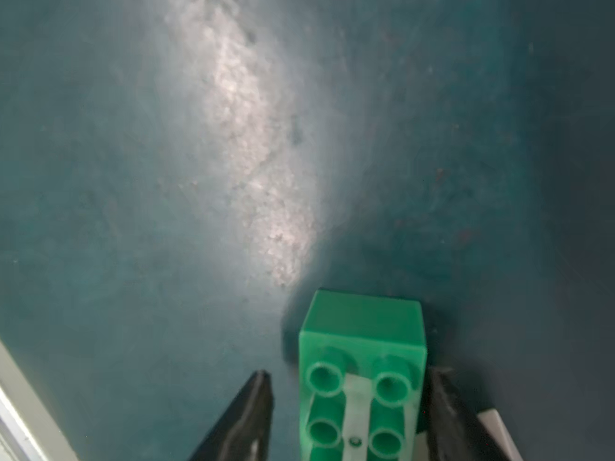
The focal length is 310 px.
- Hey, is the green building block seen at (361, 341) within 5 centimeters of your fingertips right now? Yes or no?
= Yes.
